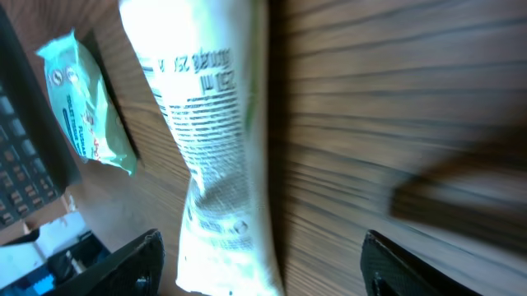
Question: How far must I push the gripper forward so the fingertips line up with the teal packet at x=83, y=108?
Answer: about 148 mm

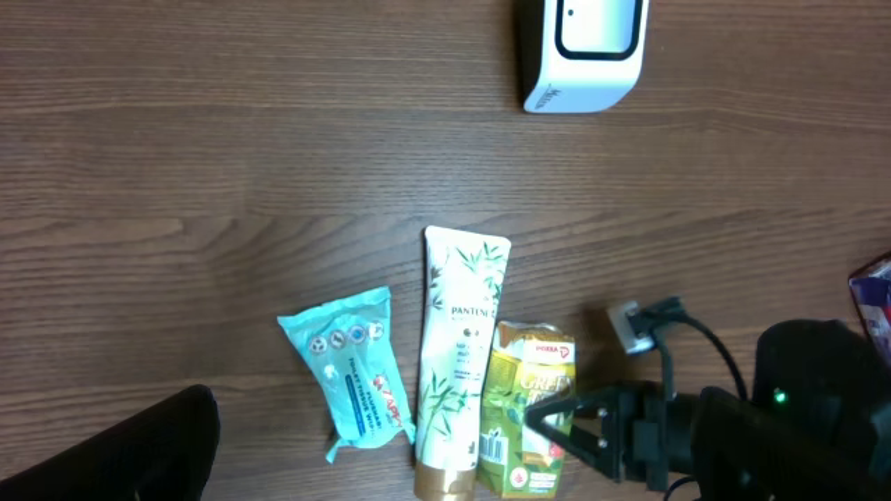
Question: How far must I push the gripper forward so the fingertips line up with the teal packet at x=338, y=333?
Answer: about 209 mm

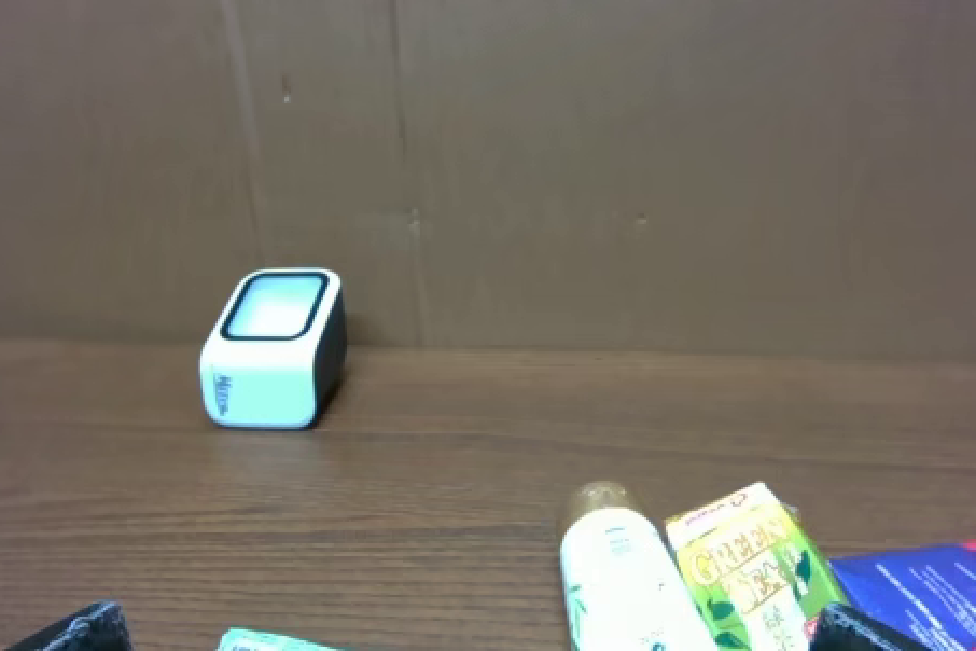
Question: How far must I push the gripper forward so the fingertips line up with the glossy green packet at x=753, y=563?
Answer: about 169 mm

